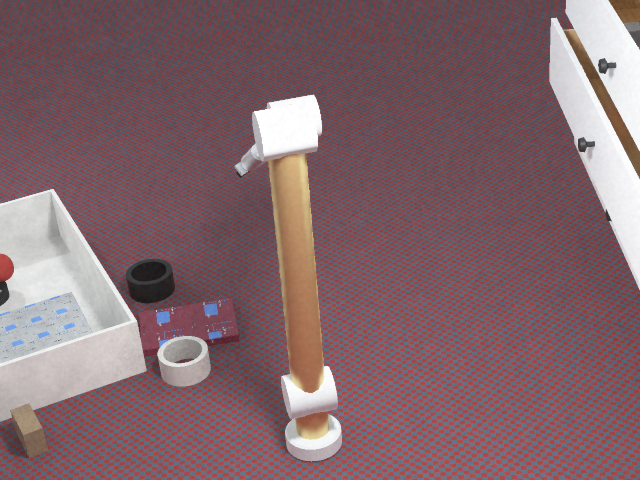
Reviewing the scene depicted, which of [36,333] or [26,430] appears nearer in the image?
[26,430]

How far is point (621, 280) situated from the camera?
2.513 m

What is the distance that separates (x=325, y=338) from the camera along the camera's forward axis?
2422 mm

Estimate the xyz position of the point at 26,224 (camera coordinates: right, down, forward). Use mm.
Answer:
(-670, -35, 2781)

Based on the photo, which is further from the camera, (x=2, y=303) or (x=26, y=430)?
(x=2, y=303)

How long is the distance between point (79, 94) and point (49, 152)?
34.9 centimetres

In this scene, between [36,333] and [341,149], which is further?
[341,149]

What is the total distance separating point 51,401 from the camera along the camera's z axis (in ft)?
7.578

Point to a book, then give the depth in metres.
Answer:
(189, 322), 2.475 metres

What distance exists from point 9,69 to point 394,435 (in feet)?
6.721

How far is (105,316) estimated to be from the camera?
2.538 metres

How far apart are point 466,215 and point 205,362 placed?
0.766 m

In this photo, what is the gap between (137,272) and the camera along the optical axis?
2618 millimetres

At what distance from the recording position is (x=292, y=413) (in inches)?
81.35

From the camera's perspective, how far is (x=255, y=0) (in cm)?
401.4

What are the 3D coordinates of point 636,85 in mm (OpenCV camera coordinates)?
(520, -254, 2002)

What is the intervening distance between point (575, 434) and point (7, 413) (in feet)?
3.420

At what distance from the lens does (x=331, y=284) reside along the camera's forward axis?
8.467 feet
